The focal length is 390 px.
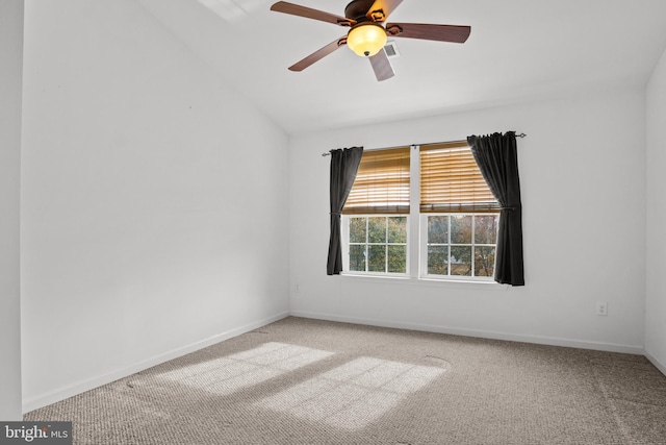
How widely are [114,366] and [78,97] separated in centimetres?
200

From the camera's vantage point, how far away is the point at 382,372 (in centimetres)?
315

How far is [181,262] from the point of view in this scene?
141 inches

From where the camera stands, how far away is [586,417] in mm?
2395

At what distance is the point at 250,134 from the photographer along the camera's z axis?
4.48 m

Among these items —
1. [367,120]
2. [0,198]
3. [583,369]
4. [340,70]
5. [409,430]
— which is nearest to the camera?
[0,198]

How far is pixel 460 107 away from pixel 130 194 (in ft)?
10.8

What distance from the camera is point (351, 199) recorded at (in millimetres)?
4852

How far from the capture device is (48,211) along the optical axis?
257 centimetres

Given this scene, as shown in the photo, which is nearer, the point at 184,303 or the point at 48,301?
the point at 48,301

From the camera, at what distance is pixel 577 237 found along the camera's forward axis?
3.73 m

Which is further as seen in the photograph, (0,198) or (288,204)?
(288,204)

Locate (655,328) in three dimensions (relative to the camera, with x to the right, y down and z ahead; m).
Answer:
(2.67, 0.88, 3.23)

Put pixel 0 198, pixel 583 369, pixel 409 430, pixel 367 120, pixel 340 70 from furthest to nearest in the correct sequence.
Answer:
pixel 367 120
pixel 340 70
pixel 583 369
pixel 409 430
pixel 0 198

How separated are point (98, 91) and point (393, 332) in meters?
3.55

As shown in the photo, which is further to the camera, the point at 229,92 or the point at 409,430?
the point at 229,92

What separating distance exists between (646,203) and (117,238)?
448cm

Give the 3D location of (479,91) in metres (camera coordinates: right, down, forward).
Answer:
(1.43, -1.28, 3.81)

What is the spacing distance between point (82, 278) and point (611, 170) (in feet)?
14.8

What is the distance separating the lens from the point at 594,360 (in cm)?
338

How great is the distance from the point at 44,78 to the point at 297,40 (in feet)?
6.22

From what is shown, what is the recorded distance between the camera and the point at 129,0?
124 inches

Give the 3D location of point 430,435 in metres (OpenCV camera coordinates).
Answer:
(0.55, 1.20, 2.20)
